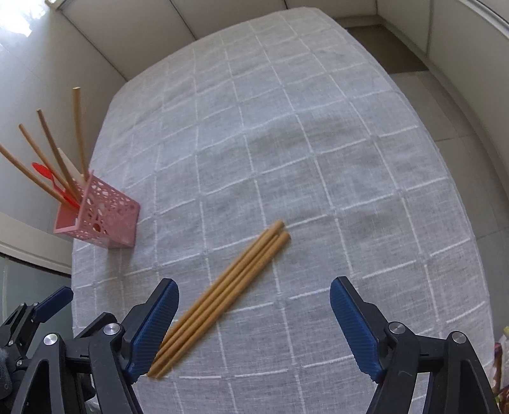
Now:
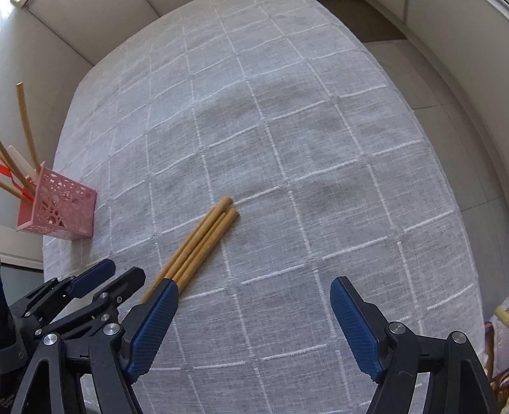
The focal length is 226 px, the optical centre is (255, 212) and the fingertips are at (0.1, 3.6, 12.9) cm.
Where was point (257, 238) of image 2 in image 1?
[306, 259]
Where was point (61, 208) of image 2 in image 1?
[106, 217]
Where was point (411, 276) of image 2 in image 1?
[434, 294]
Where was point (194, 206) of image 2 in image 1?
[247, 227]
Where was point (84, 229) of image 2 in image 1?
[127, 239]
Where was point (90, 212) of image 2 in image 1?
[133, 223]
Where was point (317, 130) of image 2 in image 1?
[359, 165]
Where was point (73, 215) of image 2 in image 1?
[117, 225]
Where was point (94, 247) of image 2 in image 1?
[136, 258]
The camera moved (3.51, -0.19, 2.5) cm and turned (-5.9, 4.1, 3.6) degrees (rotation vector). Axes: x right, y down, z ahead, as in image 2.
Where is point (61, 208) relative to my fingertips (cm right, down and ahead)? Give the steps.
Match in image 1: (106, 217)
Lens distortion: too large to triangulate
Estimated depth ≈ 20.4 cm
Right of the camera ≈ -24.1 cm
Down from the camera ≈ -0.5 cm
From the fingertips = (right, down, depth) − fingertips = (-24.1, -0.5, 20.4) − (0.1, 3.6, 12.9) = (-24.2, -4.1, 7.5) cm
Between the fingers? no
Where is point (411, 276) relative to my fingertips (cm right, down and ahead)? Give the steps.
Match in image 1: (434, 294)
Lens distortion: too large to triangulate
Estimated depth ≈ 14.7 cm
Right of the camera ≈ 12.8 cm
Down from the camera ≈ 5.2 cm
From the fingertips = (right, down, depth) − fingertips = (12.8, 5.2, 14.7) − (0.1, 3.6, 12.9) = (12.7, 1.6, 1.8) cm
Between the fingers? no
